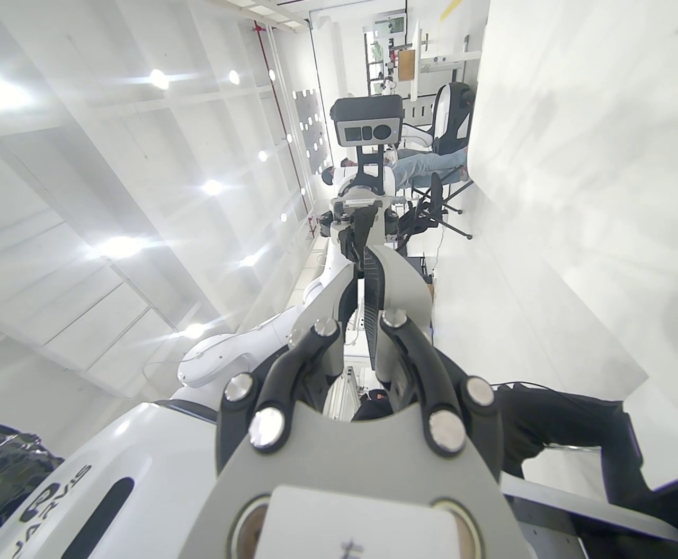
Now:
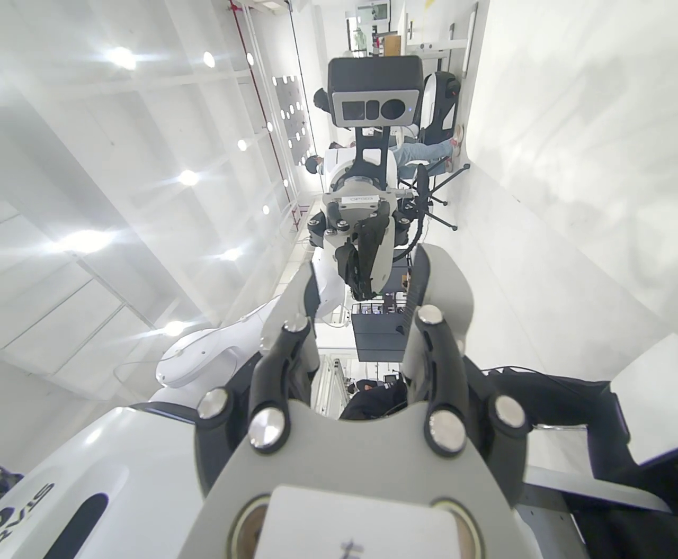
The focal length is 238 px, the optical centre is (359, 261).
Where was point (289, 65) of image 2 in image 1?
[308, 79]
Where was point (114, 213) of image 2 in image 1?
[145, 221]
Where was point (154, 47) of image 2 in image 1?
[186, 68]
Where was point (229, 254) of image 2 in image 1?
[248, 260]
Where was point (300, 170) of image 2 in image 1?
[317, 178]
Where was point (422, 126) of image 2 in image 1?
[436, 135]
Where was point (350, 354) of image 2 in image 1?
[364, 362]
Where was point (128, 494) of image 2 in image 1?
[151, 481]
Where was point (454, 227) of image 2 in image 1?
[469, 236]
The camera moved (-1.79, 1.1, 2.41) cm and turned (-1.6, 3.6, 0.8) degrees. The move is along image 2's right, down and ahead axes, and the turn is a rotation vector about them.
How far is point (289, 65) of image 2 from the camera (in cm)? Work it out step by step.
Same point in image 1: (308, 79)
Lens distortion: small
Corrected for the turn = (308, 79) rotated by (1.6, -3.6, -0.8) degrees = (288, 66)
Parallax in x = 288 - 289 = -1 px, too small to triangulate
Depth: about 556.1 cm
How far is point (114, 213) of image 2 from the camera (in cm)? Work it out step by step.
Same point in image 1: (145, 221)
Lens distortion: small
Corrected for the turn = (145, 221) rotated by (1.6, -3.6, -0.8) degrees = (114, 215)
Parallax in y = 215 - 213 = 2 px, too small to triangulate
Depth: about 321.2 cm
